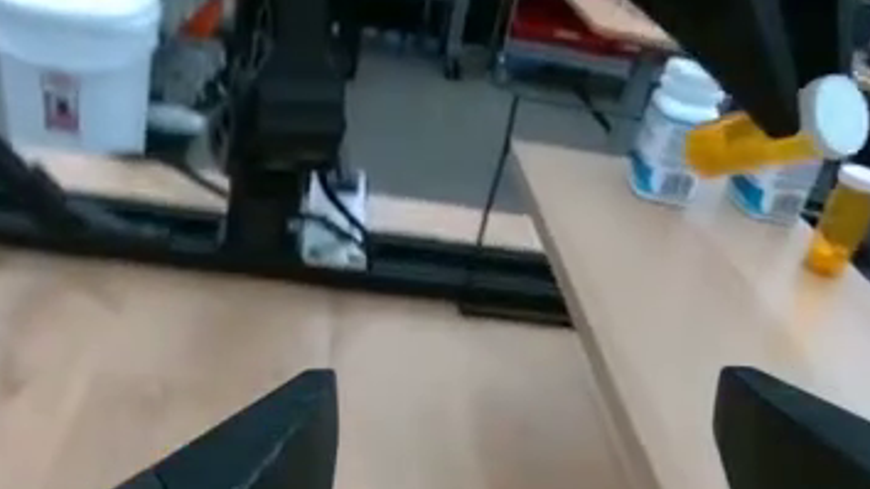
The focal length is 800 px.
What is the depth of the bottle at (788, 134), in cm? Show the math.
Real size ~ 6.2 cm
Endpoints: (696, 172), (865, 104)
Apparent size = sqrt((865 - 696)**2 + (172 - 104)**2) = 182 px
Depth = focal length * real size / apparent size = 800 * 6.2 / 182 = 27.3 cm
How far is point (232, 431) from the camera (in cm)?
8.3
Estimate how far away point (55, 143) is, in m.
2.279
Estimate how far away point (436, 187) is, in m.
3.010
